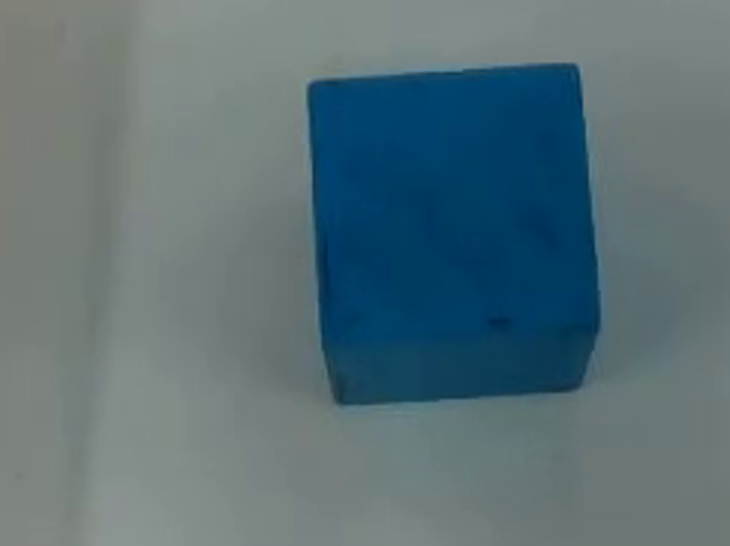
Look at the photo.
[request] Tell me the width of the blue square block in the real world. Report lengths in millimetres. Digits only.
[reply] 49
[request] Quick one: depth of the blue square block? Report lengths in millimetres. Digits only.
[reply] 321
